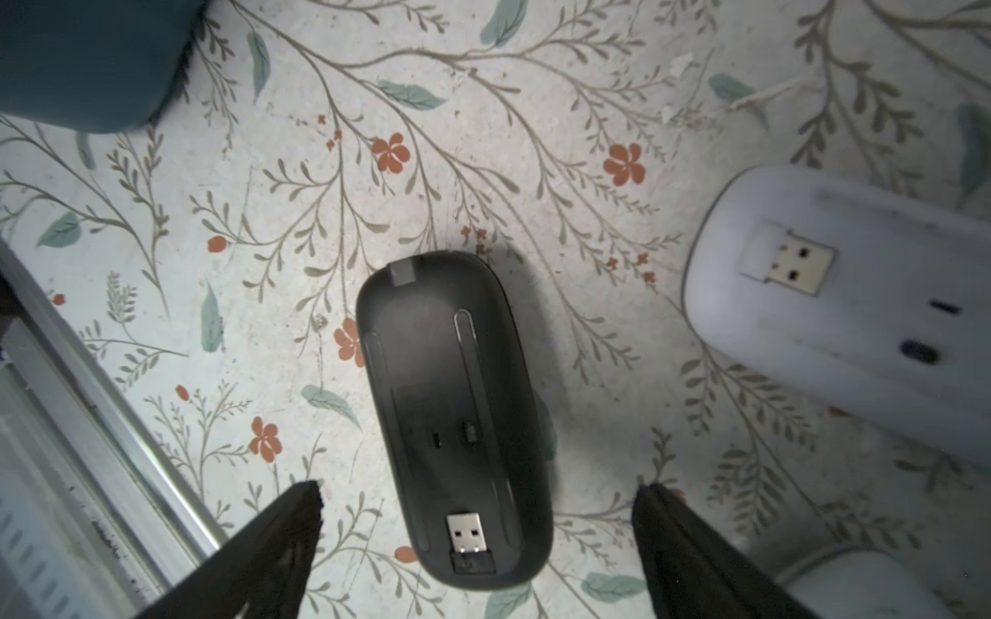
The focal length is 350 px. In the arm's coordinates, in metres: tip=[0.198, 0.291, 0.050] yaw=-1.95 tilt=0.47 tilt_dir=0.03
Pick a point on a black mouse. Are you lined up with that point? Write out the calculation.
Black mouse: at (455, 419)
Going straight down, the gripper lands at: (490, 477)
Error right in the picture ≈ -0.011 m
Error up in the picture ≈ 0.016 m
Picture right, in the arm's axes = (cos(yaw), sin(yaw)) = (cos(-1.95), sin(-1.95)) = (-0.370, -0.929)
Picture up, in the arm's axes = (-sin(yaw), cos(yaw)) = (0.929, -0.370)
Move = error right * picture right + error up * picture up = -0.011 * (-0.370, -0.929) + 0.016 * (0.929, -0.370) = (0.019, 0.004) m
Goal = tip + move = (0.198, 0.291) + (0.019, 0.004) = (0.217, 0.295) m
Distance to move = sqrt(0.019^2 + 0.004^2) = 0.019 m
Lined up (within 0.02 m)? 0.019 < 0.02, so yes
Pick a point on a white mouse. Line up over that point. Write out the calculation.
White mouse: at (837, 331)
Going straight down, the gripper lands at: (490, 477)
Error right in the picture ≈ 0.090 m
Error up in the picture ≈ 0.044 m
Picture right, in the arm's axes = (cos(yaw), sin(yaw)) = (cos(-1.95), sin(-1.95)) = (-0.370, -0.929)
Picture up, in the arm's axes = (-sin(yaw), cos(yaw)) = (0.929, -0.370)
Move = error right * picture right + error up * picture up = 0.090 * (-0.370, -0.929) + 0.044 * (0.929, -0.370) = (0.008, -0.100) m
Goal = tip + move = (0.198, 0.291) + (0.008, -0.100) = (0.206, 0.191) m
Distance to move = sqrt(0.008^2 + (-0.100)^2) = 0.100 m
Already lined up (within 0.02 m)? 0.100 >= 0.02, so no
